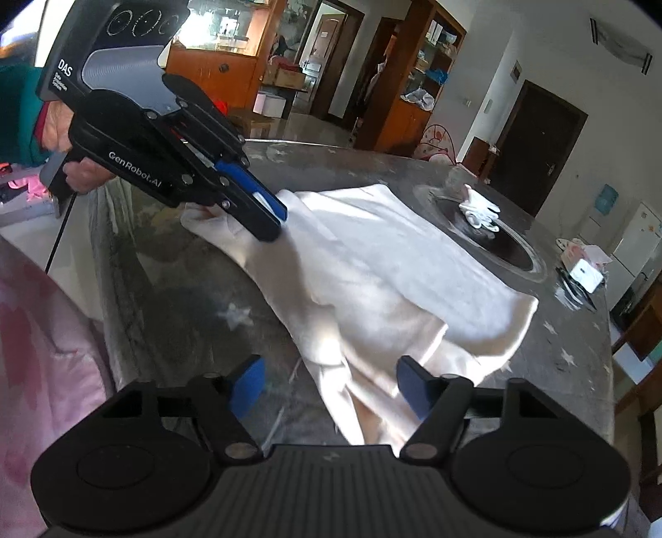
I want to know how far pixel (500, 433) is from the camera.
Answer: ~0.06m
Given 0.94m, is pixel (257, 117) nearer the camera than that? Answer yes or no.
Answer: No
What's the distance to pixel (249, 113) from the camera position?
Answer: ~1.94m
